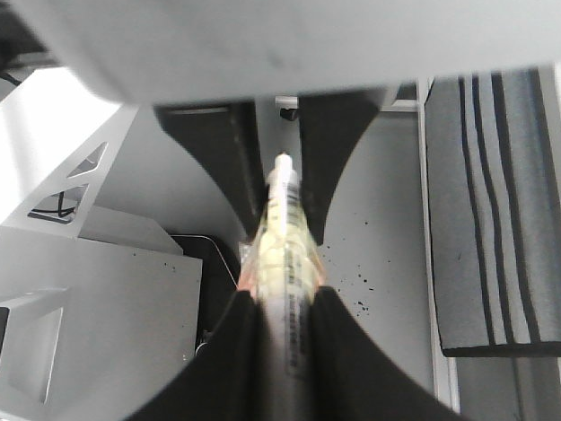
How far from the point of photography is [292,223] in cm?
13.5

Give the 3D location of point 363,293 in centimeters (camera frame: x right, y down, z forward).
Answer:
(20.1, 20.1, 107.0)

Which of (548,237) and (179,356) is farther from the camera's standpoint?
(179,356)

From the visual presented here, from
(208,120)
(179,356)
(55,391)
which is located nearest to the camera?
(208,120)

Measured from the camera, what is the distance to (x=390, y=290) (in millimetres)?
1069

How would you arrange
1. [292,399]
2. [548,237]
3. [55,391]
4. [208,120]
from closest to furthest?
[292,399], [208,120], [548,237], [55,391]

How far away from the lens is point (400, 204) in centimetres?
113.4

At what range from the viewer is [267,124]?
1.24 metres

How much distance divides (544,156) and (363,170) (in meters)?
0.81

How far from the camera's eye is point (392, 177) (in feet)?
3.80

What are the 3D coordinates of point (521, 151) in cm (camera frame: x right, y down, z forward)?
(21.7, -5.3, 39.5)

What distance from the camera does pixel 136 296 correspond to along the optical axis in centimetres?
66.5

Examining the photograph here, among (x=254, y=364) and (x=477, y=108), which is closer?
(x=254, y=364)

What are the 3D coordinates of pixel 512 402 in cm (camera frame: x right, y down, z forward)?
(50.2, 41.5, 95.8)

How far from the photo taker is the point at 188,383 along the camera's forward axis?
0.242 ft

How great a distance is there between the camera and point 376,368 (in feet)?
0.26

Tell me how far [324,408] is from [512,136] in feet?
1.31

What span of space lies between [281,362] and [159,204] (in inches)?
44.17

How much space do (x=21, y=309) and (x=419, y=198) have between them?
3.166 feet

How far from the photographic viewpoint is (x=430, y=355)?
1019 millimetres

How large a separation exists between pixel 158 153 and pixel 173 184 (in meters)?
0.11

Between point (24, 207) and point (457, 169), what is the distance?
486 millimetres

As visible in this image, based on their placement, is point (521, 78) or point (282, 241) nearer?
point (282, 241)
